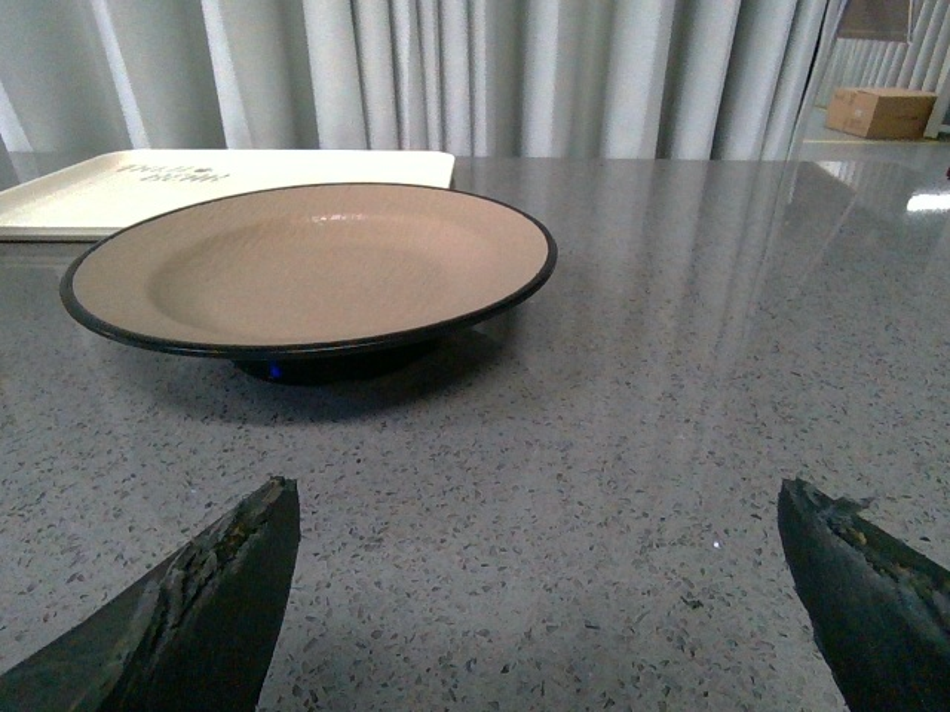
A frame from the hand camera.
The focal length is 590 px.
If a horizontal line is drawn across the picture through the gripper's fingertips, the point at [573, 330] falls above it.
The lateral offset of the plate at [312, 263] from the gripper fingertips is 4.1 inches to the left.
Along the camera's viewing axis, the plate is 13.5 inches out.
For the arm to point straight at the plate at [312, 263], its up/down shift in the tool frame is 2.0 inches down.
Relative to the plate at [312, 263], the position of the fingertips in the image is lower.
